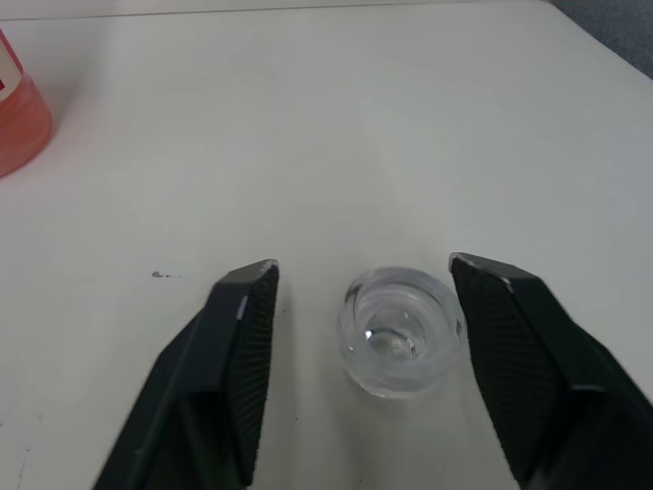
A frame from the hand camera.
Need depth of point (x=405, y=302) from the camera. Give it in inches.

4.4 inches

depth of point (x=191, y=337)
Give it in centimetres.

6.6 centimetres

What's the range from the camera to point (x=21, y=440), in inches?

3.6 inches

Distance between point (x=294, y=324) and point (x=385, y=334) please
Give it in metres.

0.025 metres

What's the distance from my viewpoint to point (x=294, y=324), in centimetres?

11.1 centimetres

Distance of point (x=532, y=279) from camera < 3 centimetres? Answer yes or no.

no

